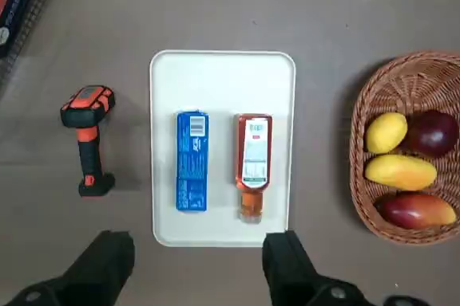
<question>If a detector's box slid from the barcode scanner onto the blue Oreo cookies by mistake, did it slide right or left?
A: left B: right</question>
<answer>B</answer>
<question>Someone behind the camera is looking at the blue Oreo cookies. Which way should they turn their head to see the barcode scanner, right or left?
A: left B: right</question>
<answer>A</answer>
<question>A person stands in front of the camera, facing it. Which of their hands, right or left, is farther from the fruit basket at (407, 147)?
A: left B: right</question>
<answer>B</answer>
